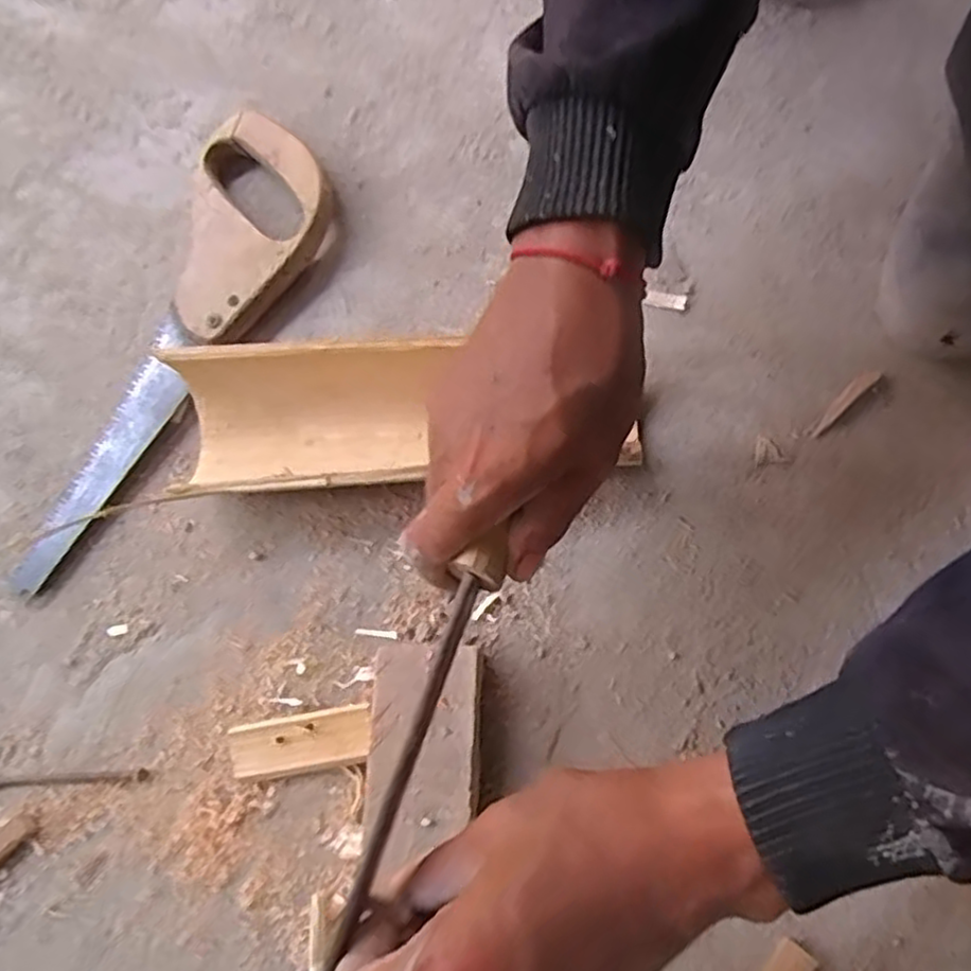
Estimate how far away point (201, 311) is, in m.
0.44
